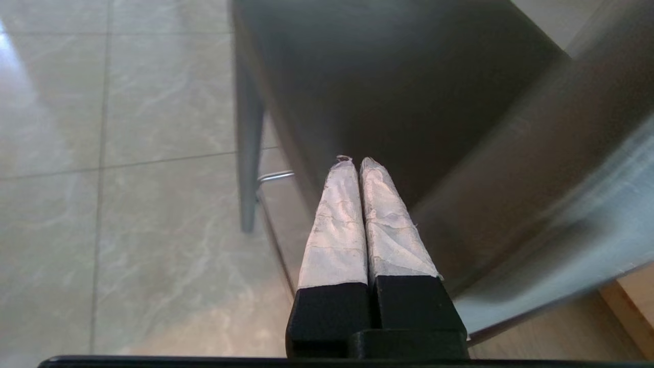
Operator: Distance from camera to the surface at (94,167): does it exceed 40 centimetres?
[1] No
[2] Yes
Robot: [2] Yes
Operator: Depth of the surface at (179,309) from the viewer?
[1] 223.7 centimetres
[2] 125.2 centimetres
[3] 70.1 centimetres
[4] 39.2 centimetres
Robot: [3] 70.1 centimetres
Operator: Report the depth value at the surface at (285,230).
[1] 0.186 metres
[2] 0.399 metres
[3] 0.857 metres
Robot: [3] 0.857 metres
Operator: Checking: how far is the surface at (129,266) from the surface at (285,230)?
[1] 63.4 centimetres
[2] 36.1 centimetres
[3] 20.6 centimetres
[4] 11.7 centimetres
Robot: [2] 36.1 centimetres
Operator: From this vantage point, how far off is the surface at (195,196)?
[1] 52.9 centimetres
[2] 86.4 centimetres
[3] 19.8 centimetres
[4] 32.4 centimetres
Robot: [2] 86.4 centimetres
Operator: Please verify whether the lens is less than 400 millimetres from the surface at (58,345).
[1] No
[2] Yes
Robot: [1] No
